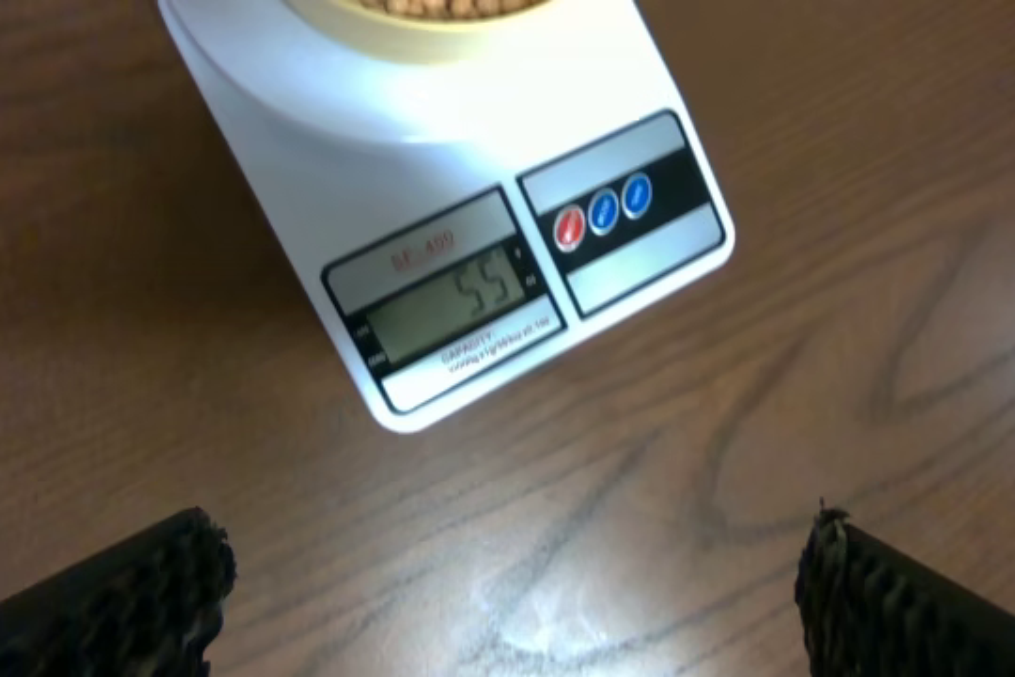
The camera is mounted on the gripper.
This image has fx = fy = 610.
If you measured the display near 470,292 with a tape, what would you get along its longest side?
2.0 inches.
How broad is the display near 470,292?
0.8 inches.
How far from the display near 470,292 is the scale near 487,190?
1.4 inches.
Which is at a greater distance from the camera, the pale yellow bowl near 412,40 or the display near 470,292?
The display.
